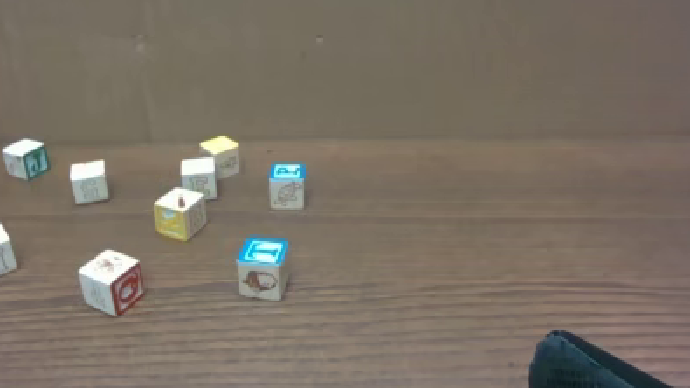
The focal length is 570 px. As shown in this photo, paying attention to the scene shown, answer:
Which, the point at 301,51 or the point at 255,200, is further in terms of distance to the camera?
the point at 301,51

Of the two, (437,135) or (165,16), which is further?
(437,135)

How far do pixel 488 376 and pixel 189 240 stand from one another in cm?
24.3

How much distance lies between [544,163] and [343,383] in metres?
0.352

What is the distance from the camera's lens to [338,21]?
0.578 m

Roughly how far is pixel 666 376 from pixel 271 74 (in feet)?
1.392

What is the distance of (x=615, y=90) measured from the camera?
636 mm

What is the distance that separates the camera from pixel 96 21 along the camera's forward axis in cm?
55.9

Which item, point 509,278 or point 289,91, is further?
point 289,91

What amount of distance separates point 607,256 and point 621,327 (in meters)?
0.081

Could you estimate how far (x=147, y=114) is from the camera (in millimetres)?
613

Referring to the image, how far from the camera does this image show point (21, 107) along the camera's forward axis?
1.974 ft

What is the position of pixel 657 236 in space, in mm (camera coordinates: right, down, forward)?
(239, 32, 479)

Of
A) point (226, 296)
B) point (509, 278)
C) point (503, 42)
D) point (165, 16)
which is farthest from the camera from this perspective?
point (503, 42)

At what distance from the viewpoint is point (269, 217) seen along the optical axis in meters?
0.489

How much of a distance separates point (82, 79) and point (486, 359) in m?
0.492

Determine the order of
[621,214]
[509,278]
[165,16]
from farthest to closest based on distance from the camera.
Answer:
[165,16] > [621,214] > [509,278]

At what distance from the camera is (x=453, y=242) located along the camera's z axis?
1.525ft

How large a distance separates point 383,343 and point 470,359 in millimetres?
51

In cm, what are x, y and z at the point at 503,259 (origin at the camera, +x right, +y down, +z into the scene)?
(11.5, 4.7, 44.6)

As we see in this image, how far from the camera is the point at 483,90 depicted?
2.053 feet

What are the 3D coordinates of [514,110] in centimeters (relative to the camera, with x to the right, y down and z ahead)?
(18.0, -9.1, 64.0)

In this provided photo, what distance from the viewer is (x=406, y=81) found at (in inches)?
24.20
